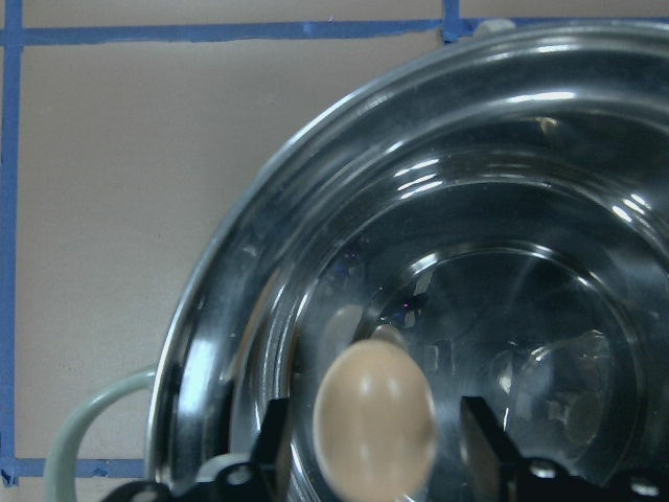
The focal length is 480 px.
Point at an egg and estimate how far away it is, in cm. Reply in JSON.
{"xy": [374, 424], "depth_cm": 15.2}
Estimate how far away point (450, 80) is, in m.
0.14
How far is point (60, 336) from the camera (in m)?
0.26
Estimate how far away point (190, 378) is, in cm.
13.3
